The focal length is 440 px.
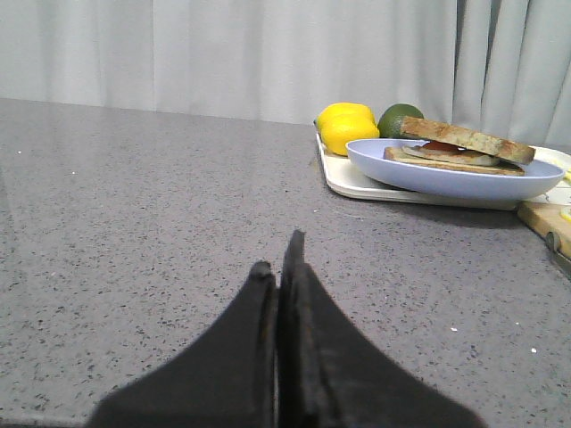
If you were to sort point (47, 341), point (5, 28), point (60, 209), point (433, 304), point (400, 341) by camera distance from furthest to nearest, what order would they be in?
point (5, 28) > point (60, 209) > point (433, 304) > point (400, 341) > point (47, 341)

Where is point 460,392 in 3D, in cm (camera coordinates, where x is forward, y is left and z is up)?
(21.7, -8.6, -9.8)

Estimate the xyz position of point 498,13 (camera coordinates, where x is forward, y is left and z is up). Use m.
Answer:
(0.726, -0.349, 0.297)

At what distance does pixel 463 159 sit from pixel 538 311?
209mm

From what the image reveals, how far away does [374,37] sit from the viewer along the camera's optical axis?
72.9cm

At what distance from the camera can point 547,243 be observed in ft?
1.248

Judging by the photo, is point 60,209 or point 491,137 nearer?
point 60,209

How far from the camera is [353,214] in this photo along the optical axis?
1.353 ft

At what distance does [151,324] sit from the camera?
24.5cm

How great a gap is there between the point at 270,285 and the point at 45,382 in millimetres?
159

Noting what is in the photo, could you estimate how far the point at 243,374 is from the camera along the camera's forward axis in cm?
6.3

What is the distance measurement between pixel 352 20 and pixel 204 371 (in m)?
0.734

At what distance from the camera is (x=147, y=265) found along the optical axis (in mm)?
301

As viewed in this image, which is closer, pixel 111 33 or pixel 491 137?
pixel 491 137

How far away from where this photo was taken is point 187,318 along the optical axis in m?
0.252

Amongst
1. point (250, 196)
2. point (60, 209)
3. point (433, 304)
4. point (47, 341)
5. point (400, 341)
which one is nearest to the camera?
point (47, 341)

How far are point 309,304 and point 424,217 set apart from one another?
35.9cm

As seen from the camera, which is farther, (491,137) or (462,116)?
(462,116)

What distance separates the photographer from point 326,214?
0.407m

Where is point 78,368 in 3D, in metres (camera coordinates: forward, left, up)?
(0.211, 0.099, -0.083)

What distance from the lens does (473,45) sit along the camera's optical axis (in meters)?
0.730

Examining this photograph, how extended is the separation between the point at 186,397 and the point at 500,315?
27.5 cm

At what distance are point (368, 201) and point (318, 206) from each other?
0.058 meters
